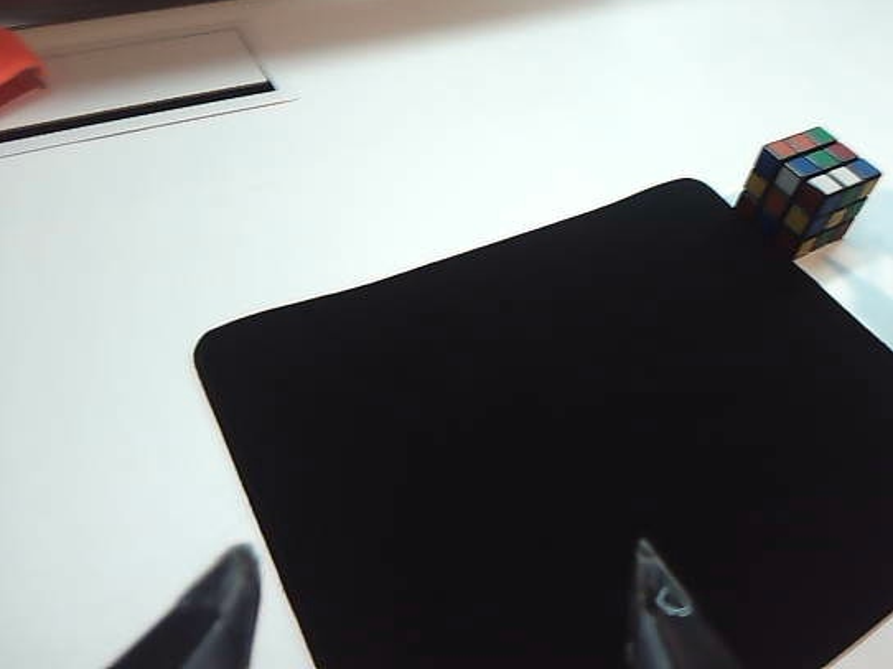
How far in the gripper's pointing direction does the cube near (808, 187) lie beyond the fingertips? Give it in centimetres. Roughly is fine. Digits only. 38
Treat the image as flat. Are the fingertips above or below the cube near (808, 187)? below
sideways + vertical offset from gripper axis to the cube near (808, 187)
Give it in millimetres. right: 192; down: 101
